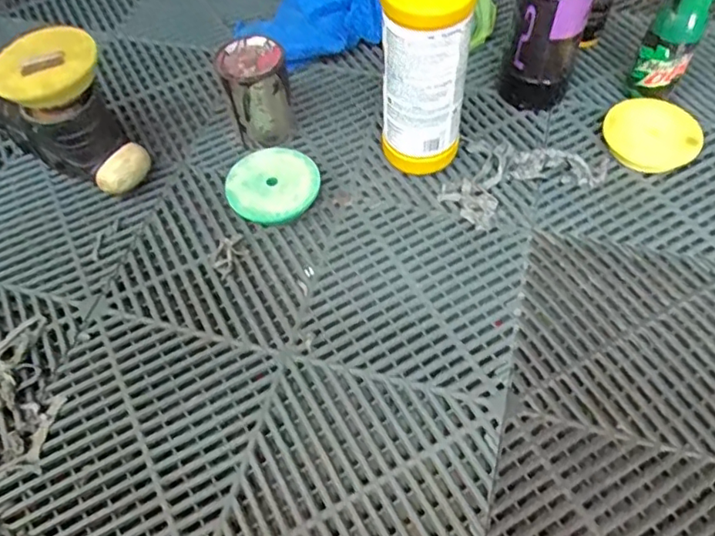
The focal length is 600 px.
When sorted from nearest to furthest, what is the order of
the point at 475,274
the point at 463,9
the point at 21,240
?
the point at 463,9
the point at 475,274
the point at 21,240

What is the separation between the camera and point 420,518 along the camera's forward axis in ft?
1.539

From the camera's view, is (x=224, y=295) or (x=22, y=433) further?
(x=224, y=295)

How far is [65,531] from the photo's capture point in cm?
47.2

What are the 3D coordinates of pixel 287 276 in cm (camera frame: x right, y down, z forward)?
(-7.1, 0.8, 60.2)

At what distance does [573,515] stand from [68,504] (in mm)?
400

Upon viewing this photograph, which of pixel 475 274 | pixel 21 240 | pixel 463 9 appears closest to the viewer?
pixel 463 9

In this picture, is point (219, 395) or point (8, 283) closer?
point (219, 395)

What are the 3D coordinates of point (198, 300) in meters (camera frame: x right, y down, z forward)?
(-0.156, 0.032, 0.590)

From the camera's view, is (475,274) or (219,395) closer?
(219,395)

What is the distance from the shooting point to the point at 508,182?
651 millimetres

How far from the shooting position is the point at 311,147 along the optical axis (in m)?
0.693

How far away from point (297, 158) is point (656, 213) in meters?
0.381

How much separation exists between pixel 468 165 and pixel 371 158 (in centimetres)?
10.9

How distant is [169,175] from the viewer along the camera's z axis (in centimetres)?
69.3

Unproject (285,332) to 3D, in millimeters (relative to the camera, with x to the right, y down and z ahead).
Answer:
(-67, 60, 562)

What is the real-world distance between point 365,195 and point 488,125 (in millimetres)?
176

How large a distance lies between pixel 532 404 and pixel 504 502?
85mm

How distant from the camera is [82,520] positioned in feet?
1.562

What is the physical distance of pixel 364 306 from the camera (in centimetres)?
57.6

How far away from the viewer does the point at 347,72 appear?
2.529 ft

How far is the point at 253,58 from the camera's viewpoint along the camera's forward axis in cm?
65.8

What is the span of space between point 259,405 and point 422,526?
16.9 centimetres
